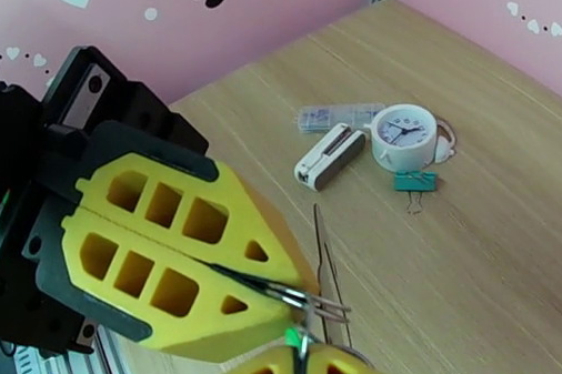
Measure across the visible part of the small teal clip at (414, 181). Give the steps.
Real size ≈ 5.2 cm
Edges: (394, 181), (435, 181)
Apparent size = 435 - 394 = 41 px
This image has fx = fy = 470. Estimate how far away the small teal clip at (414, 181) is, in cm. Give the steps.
Distance = focal length × real size / apparent size = 470 × 5.2 / 41 = 59.6 cm
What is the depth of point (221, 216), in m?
0.12
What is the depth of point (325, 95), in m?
0.73
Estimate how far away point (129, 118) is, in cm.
16.0
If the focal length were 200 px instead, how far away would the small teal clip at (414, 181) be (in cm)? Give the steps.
Distance = focal length × real size / apparent size = 200 × 5.2 / 41 = 25.4 cm
